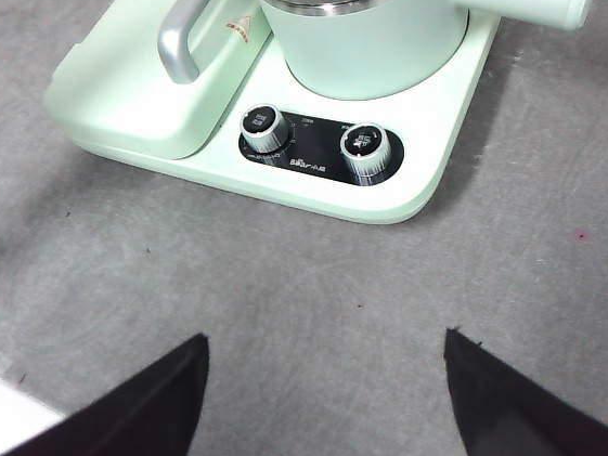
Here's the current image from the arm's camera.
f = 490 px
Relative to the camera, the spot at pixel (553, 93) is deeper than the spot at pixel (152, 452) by 30.1cm.
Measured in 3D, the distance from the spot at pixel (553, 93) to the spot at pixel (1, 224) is 52.8cm.
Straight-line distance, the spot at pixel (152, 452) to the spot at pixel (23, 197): 49.9cm.
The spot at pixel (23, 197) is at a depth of 51.3cm.
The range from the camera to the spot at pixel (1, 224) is 50.4cm.
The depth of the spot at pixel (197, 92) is 38.6cm.
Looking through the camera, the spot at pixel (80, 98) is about 42.4cm away.
